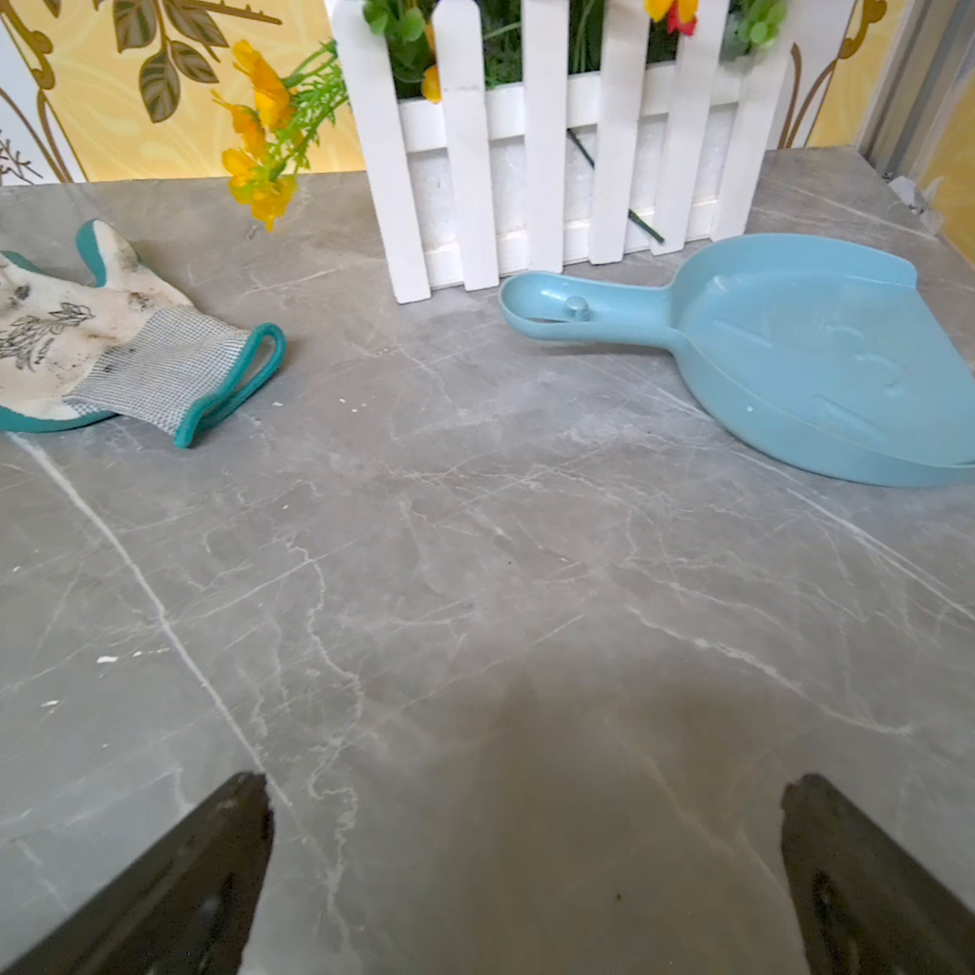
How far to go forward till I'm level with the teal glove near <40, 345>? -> roughly 19.1 cm
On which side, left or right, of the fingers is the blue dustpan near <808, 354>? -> right
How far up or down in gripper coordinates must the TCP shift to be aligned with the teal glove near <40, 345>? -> up 3.0 cm
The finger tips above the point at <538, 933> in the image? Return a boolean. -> true
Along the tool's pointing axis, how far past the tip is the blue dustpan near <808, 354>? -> roughly 19.0 cm
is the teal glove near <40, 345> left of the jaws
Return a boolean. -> true
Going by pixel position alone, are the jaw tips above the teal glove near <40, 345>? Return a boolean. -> false
